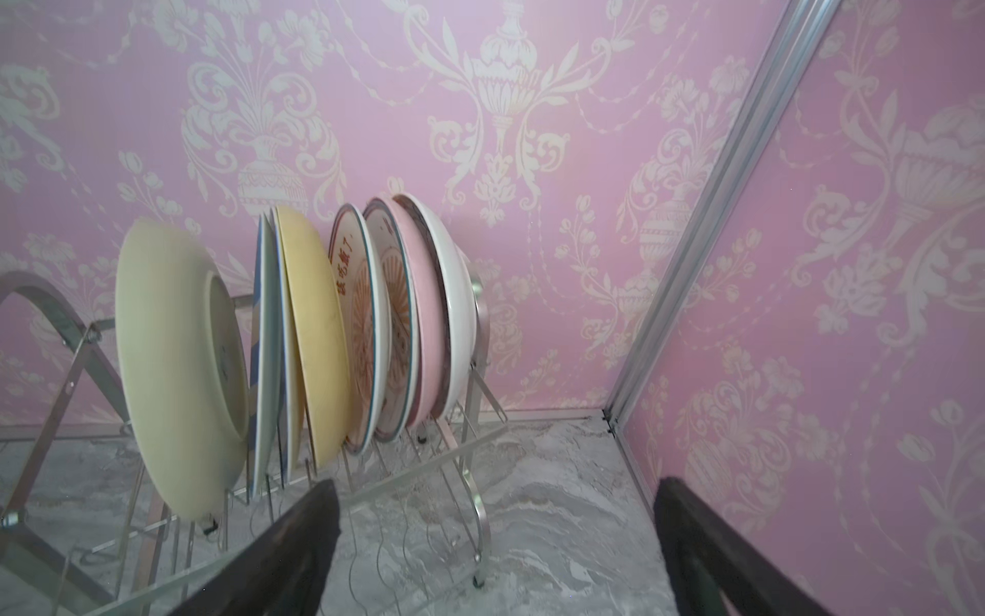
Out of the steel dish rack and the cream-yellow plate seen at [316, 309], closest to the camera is the cream-yellow plate.
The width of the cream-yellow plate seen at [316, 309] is 0.028 m.
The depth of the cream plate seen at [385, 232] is 0.277 m.
